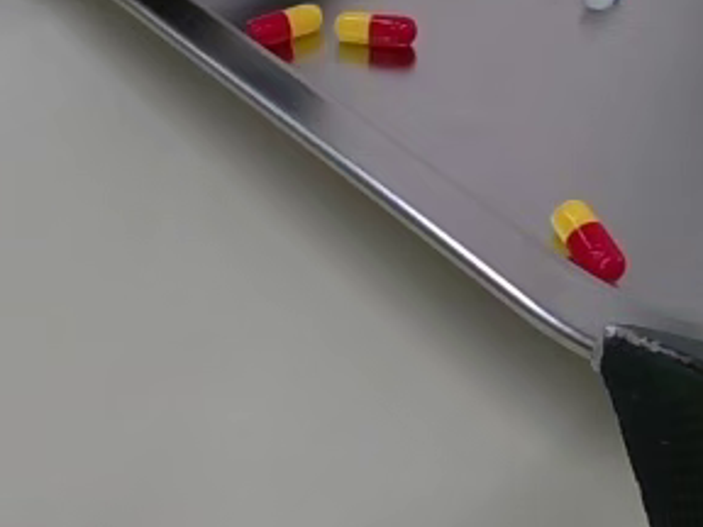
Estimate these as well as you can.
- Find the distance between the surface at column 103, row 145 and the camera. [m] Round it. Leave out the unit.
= 0.21
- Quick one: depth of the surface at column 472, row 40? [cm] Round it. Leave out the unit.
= 23
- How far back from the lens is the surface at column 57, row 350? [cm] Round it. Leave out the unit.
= 17
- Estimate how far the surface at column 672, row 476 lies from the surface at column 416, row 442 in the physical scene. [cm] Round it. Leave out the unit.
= 7
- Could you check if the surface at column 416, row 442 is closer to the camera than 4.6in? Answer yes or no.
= No
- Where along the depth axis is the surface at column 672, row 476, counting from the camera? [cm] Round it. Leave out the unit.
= 9
